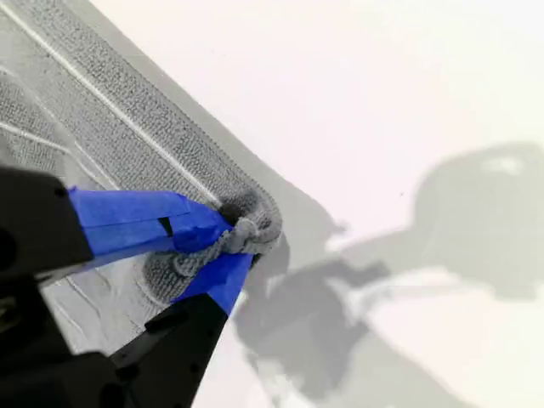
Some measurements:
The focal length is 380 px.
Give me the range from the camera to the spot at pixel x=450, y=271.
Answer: ~15.4 cm
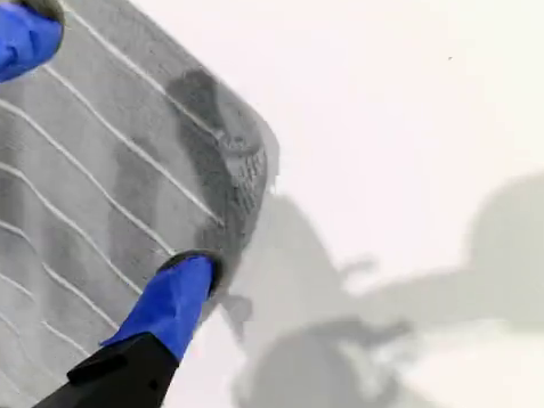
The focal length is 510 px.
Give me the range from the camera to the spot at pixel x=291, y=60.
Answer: ~16.1 cm
